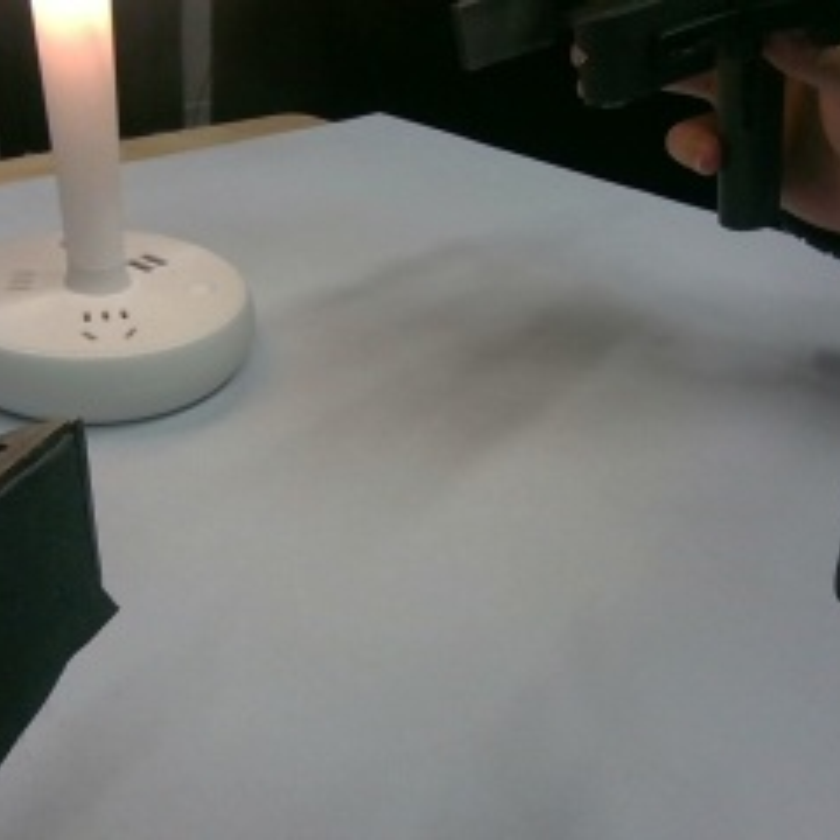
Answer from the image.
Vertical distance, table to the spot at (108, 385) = 1.8 cm
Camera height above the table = 16.4 cm
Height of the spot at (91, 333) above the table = 2.9 cm
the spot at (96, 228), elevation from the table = 5.5 cm
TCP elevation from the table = 9.6 cm
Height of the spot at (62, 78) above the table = 10.5 cm
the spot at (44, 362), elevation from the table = 2.6 cm
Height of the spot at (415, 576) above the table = 0.0 cm
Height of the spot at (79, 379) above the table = 2.1 cm
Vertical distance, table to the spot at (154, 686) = 0.0 cm
